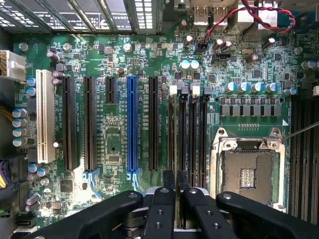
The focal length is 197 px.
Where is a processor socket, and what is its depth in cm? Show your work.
Pixel: (247, 166)
Edges: (210, 169), (285, 169)
Size in the image = 285 - 210 = 75 px
Physical size ≈ 7.9 cm
Depth = focal length * physical size / size in the image = 197 * 7.9 / 75 = 20.8 cm
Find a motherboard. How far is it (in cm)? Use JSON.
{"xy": [115, 144], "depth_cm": 19.7}
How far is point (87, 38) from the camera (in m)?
0.192
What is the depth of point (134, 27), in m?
0.179
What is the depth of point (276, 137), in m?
0.200
